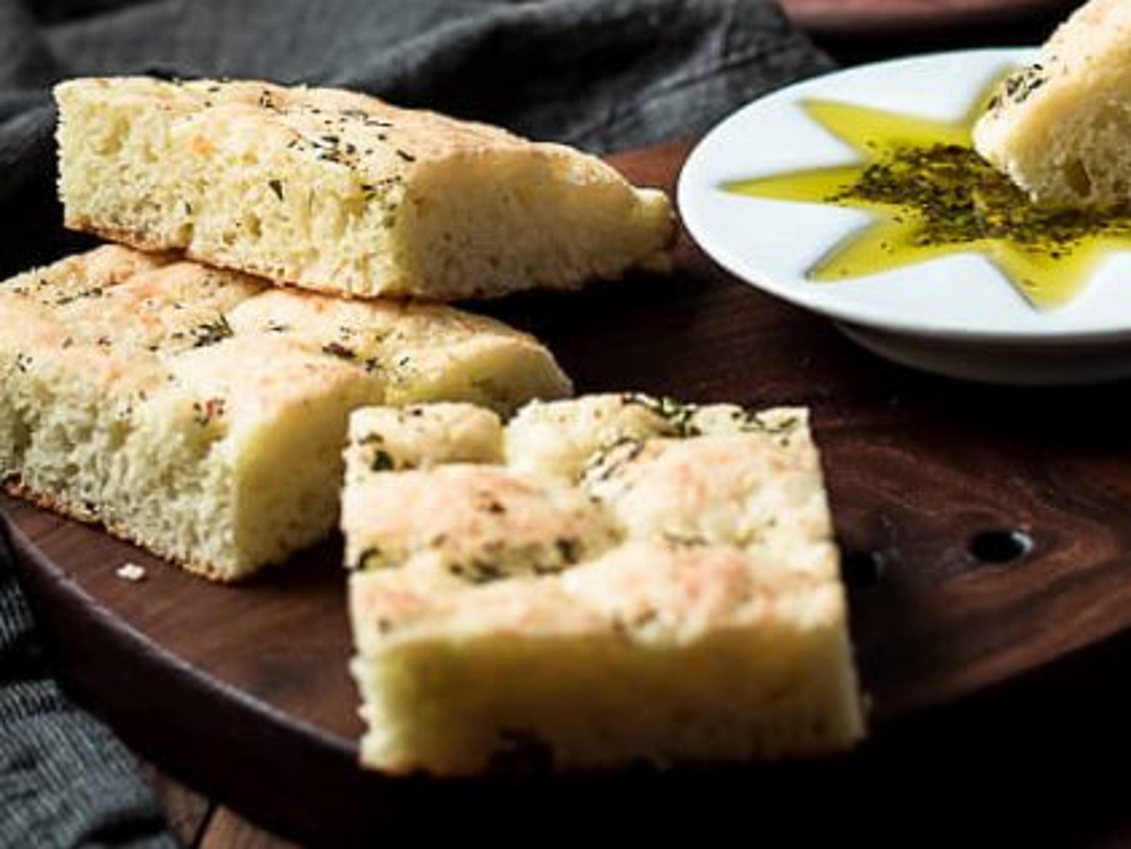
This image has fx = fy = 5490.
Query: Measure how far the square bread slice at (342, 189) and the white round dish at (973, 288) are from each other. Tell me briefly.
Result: Looks like 11.3 centimeters.
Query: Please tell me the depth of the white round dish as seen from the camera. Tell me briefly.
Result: 97.1 centimeters from the camera.
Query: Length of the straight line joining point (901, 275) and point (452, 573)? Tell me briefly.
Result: Looks like 11.6 centimeters.
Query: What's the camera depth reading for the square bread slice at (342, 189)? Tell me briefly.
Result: It's about 97.0 centimeters away.
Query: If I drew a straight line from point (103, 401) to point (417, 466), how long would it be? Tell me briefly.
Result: About 6.1 centimeters, straight-line.
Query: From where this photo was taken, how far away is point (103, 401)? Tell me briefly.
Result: Depth: 95.0 centimeters.
